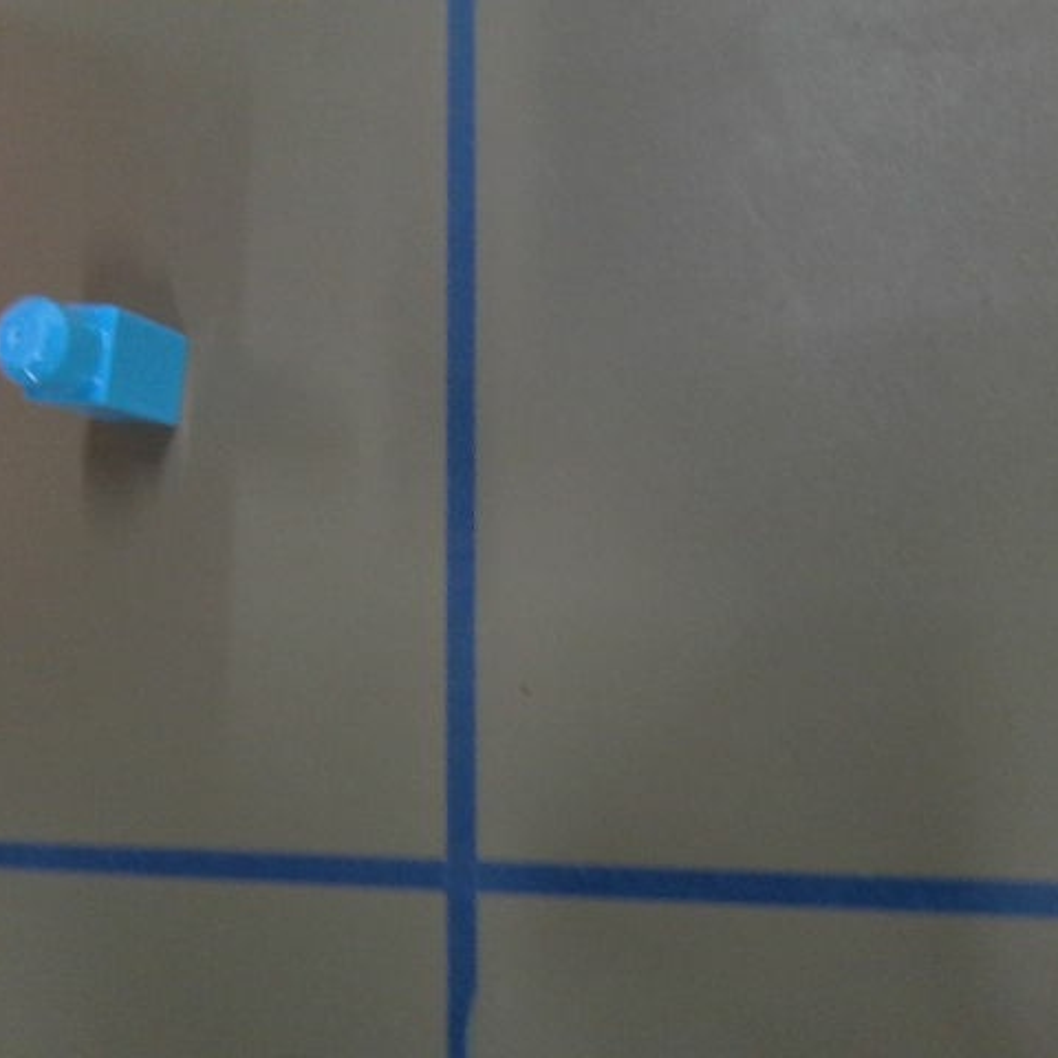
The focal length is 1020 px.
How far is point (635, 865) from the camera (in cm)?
30.0
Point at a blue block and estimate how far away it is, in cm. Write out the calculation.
Location: (100, 362)
Edges: (82, 412), (96, 305)
Apparent size = √((96 - 82)² + (412 - 305)²) = 108 px
True size ≈ 3.4 cm
Depth = focal length · true size / apparent size = 1020 · 3.4 / 108 = 32.1 cm
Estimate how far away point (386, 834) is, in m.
0.32
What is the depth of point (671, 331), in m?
0.31
